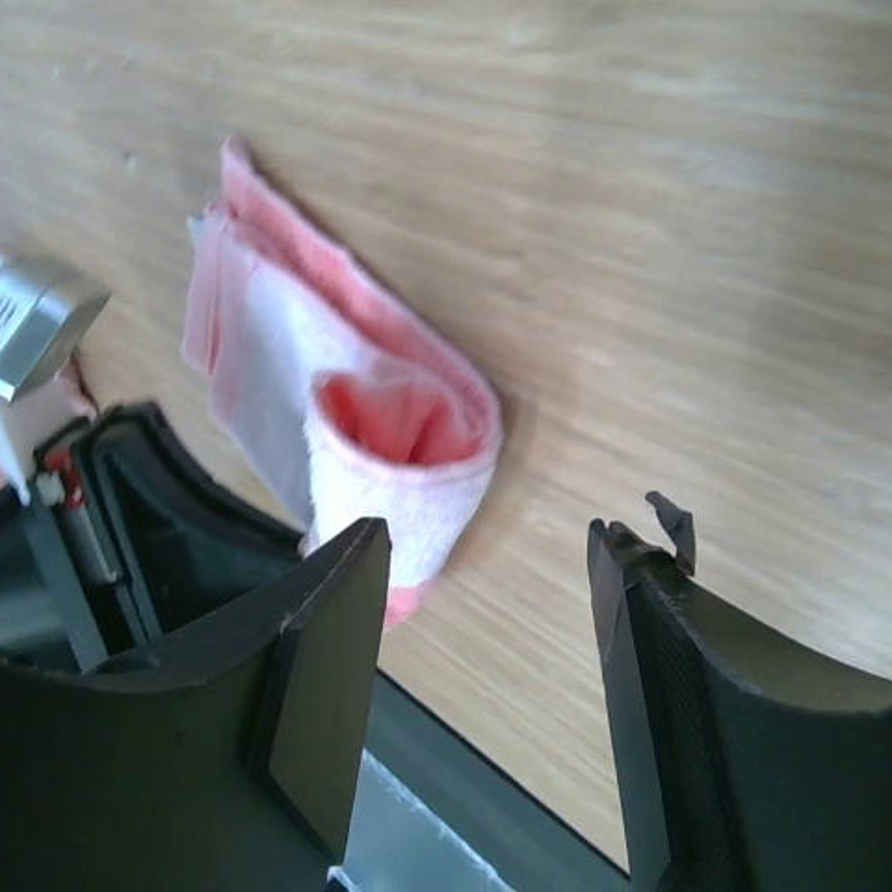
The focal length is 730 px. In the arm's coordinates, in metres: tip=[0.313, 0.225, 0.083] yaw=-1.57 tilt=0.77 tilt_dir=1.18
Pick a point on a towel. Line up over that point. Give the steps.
Towel: at (355, 409)
Where the gripper would land: (669, 401)
Gap right in the image ~ -0.095 m
Gap up in the image ~ -0.028 m
Image right, in the arm's axes = (cos(yaw), sin(yaw)) = (cos(-1.57), sin(-1.57)) = (0.001, -1.000)
Image up, in the arm's axes = (-sin(yaw), cos(yaw)) = (1.000, 0.001)
Move = gap right * image right + gap up * image up = -0.095 * (0.001, -1.000) + (-0.028) * (1.000, 0.001) = (-0.028, 0.095) m
Goal = tip + move = (0.313, 0.225) + (-0.028, 0.095) = (0.285, 0.320) m
Distance to move = sqrt((-0.028)**2 + 0.095**2) = 0.099 m
Already lined up (within 0.02 m)? 0.099 >= 0.02, so no
